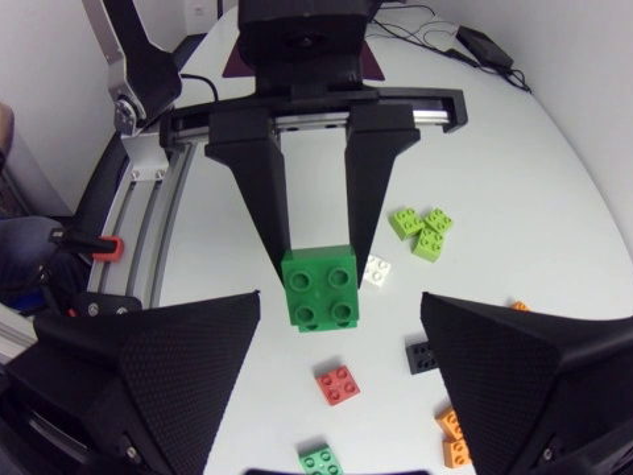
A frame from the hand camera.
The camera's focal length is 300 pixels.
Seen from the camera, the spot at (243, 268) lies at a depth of 0.332 meters.
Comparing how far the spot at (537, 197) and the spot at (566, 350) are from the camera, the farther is the spot at (537, 197).
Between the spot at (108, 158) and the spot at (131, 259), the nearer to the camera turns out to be the spot at (131, 259).
